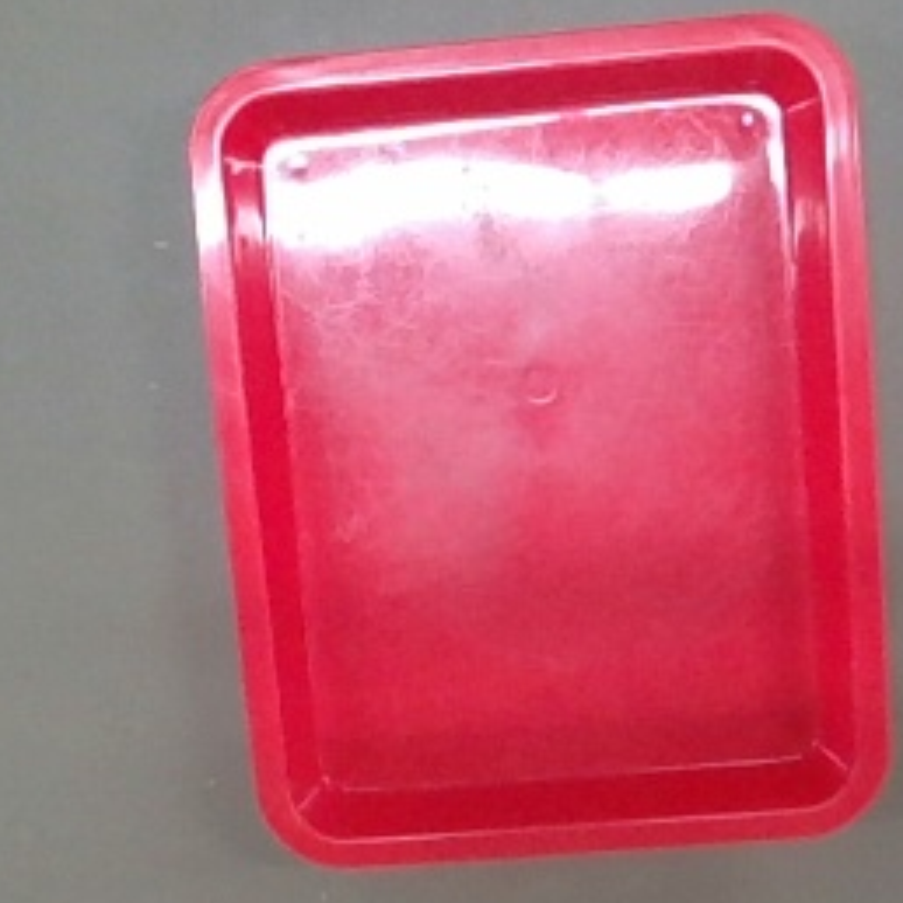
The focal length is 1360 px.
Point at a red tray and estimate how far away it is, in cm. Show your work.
Location: (533, 435)
Opposite edges: (517, 40), (575, 850)
Size in the image = √((575 - 517)² + (850 - 40)²) = 812 px
Actual size ≈ 33.0 cm
Depth = focal length · actual size / size in the image = 1360 · 33.0 / 812 = 55.3 cm
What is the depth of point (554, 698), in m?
0.589
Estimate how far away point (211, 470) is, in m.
0.584
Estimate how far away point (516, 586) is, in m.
0.583
